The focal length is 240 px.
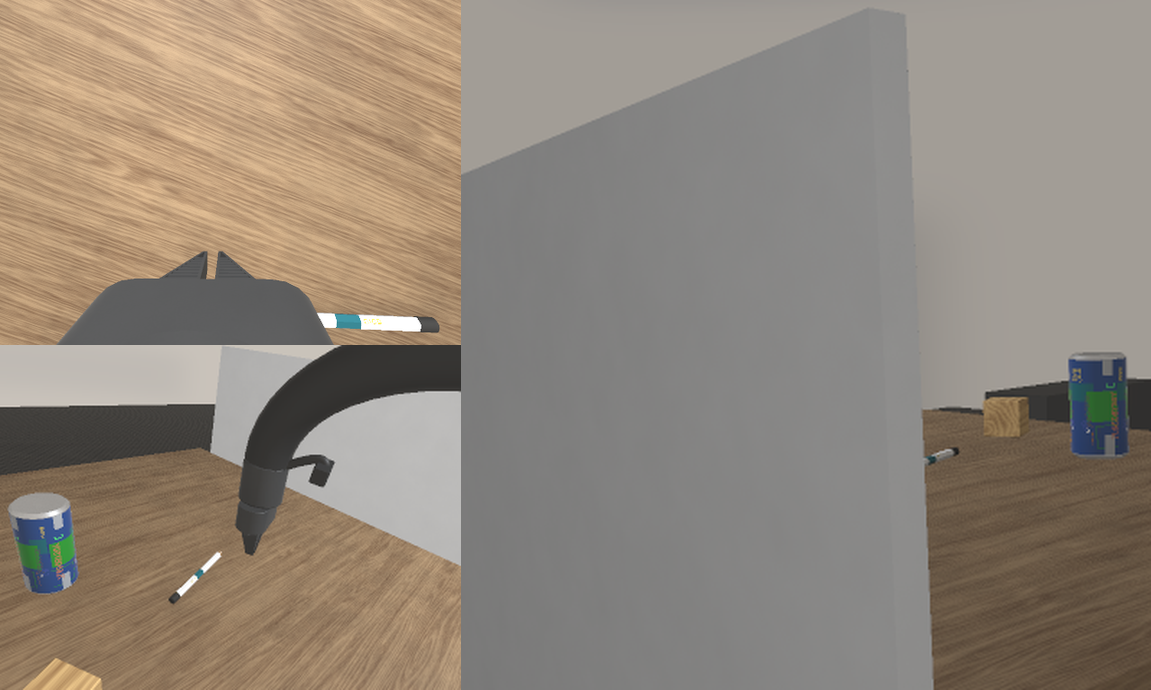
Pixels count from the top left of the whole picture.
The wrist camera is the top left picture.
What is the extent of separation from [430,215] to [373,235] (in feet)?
0.149

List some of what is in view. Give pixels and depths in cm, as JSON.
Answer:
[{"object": "pencil", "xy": [379, 323], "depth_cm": 17.6}]

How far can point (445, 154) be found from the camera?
0.174 m

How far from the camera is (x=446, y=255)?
18.2cm

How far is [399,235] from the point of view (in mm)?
179

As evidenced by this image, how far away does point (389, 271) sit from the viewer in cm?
18.2

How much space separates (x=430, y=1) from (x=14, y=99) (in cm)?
29.5

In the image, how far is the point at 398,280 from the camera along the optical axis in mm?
183

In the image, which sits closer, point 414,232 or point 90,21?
point 90,21

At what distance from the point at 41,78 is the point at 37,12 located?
0.042 meters

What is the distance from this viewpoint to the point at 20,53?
159 mm

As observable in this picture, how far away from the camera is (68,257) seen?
0.174 meters

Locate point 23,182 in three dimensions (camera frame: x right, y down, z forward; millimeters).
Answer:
(-147, 7, 167)

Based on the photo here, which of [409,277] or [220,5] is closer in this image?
[220,5]

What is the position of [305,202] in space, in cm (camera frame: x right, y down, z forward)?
(5.6, 2.2, 17.5)

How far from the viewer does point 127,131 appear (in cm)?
16.6

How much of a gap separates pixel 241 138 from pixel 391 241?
0.138m
